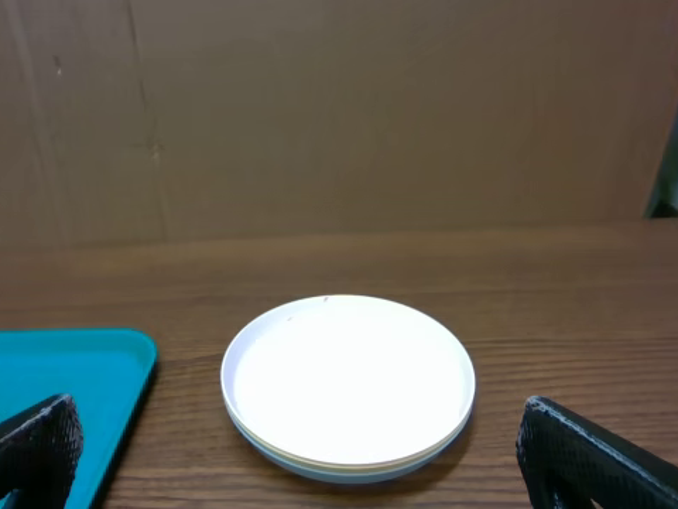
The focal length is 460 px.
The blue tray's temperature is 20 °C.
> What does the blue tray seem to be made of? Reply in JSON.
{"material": "plastic"}
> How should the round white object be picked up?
Grip it by the rim
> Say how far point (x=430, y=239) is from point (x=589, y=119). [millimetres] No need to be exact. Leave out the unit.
248
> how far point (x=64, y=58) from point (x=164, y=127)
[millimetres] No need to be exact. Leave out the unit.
139
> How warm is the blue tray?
The blue tray is at 20 °C.
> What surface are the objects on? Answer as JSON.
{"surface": "brown wooden table"}
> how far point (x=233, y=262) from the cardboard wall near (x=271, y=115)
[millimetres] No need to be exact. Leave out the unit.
190
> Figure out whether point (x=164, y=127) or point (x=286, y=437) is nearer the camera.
point (x=286, y=437)
